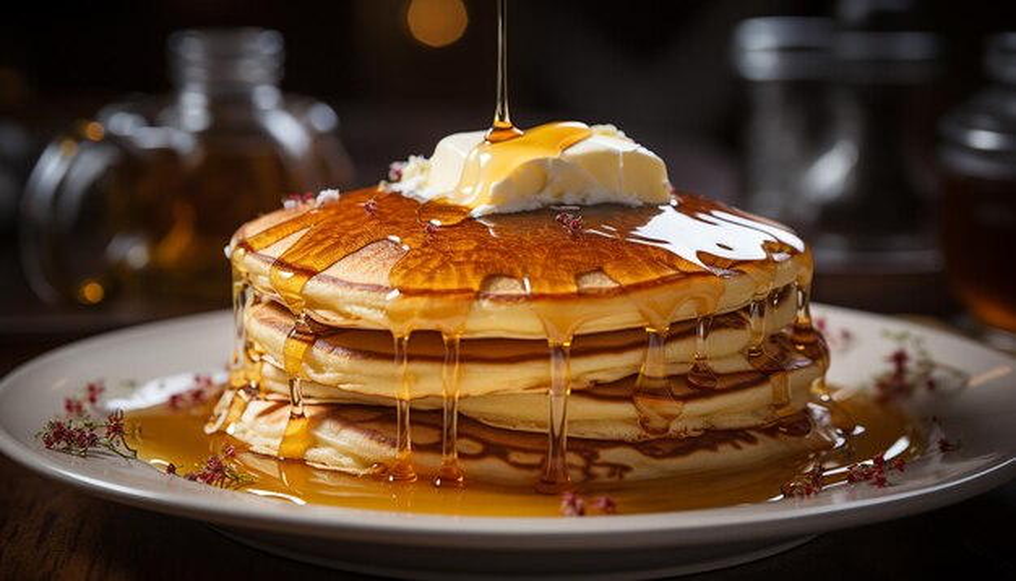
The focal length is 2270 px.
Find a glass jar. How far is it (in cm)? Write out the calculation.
Location: (177, 176)
Edges: (31, 283), (291, 94)
Apparent size = √((291 - 31)² + (283 - 94)²) = 321 px
Physical size ≈ 11.1 cm
Depth = focal length · physical size / apparent size = 2270 · 11.1 / 321 = 78.5 cm
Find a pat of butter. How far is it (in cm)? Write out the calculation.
Location: (539, 169)
Edges: (390, 185), (666, 166)
Apparent size = √((666 - 390)² + (185 - 166)²) = 277 px
Physical size ≈ 6.4 cm
Depth = focal length · physical size / apparent size = 2270 · 6.4 / 277 = 52.4 cm
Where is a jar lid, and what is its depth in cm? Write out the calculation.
Location: (226, 55)
Edges: (169, 55), (284, 55)
Apparent size = 284 - 169 = 115 px
Physical size ≈ 4.0 cm
Depth = focal length · physical size / apparent size = 2270 · 4.0 / 115 = 79.0 cm
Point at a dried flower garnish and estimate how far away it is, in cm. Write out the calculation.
Location: (86, 435)
Edges: (36, 434), (125, 438)
Apparent size = √((125 - 36)² + (438 - 434)²) = 89 px
Physical size ≈ 2.0 cm
Depth = focal length · physical size / apparent size = 2270 · 2.0 / 89 = 51.0 cm
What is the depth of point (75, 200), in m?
0.783
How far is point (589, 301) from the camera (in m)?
0.473
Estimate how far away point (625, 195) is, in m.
0.527
